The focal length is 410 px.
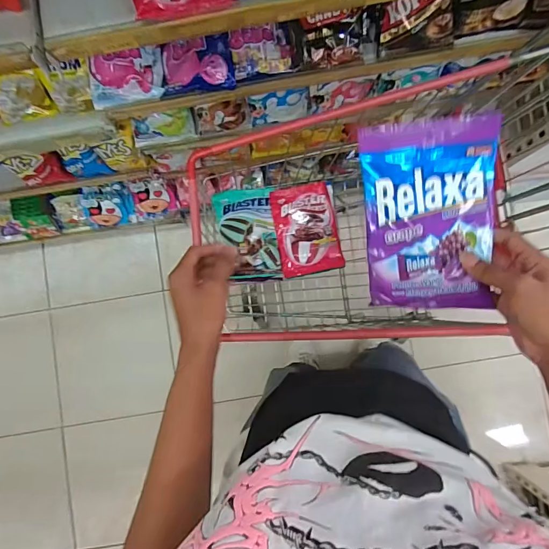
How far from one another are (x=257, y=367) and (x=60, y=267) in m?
0.766

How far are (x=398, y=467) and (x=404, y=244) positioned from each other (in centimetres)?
21.8

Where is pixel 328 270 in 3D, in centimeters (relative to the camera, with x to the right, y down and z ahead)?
(12.3, -0.9, 92.8)

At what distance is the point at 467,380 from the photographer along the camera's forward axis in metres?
1.321

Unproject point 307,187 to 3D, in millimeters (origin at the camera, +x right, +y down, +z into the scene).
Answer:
(74, -195, 911)

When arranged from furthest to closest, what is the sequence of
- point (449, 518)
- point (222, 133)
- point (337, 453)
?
1. point (222, 133)
2. point (337, 453)
3. point (449, 518)

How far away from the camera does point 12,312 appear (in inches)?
53.86

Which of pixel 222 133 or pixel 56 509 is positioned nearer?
pixel 222 133

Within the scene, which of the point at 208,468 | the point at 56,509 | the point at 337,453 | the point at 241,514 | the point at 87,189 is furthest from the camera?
the point at 56,509

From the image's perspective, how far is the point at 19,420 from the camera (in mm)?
1387

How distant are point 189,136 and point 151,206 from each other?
0.397 meters

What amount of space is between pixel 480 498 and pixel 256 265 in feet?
1.980

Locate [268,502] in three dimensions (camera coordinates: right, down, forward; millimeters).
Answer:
(-4, 163, 291)

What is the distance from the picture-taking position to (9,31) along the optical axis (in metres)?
0.556

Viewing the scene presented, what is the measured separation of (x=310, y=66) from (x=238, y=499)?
2.201 ft

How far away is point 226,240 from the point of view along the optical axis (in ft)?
2.859

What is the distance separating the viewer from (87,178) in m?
1.019

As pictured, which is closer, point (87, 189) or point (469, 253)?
point (469, 253)

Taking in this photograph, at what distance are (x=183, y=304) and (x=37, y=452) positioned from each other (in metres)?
1.293

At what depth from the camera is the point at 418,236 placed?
42.6 cm

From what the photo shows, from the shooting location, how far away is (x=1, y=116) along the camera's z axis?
753 millimetres

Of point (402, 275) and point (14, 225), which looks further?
point (14, 225)

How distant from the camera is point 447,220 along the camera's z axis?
16.54 inches
